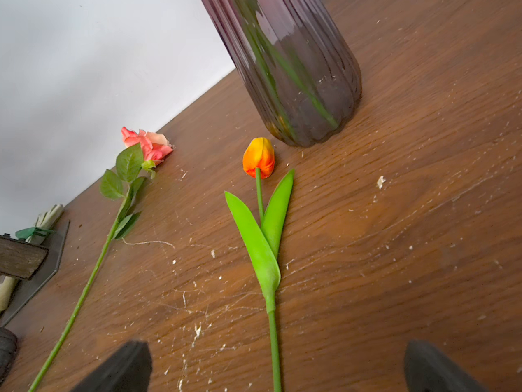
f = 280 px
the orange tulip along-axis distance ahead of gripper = 21 centimetres
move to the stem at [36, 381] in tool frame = 29 centimetres left / 25 centimetres down / 15 centimetres forward
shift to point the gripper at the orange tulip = 1 centimetre left / 0 centimetres up
